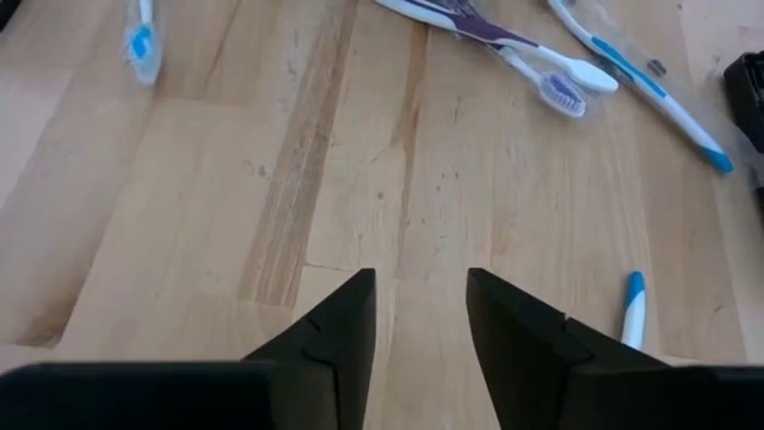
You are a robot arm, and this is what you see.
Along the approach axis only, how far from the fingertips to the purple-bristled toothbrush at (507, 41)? 0.18 m forward.
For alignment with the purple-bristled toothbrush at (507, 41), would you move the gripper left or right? Going by the photo, right.
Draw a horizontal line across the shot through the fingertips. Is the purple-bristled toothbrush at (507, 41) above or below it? In the shot, the purple-bristled toothbrush at (507, 41) is above the fingertips.
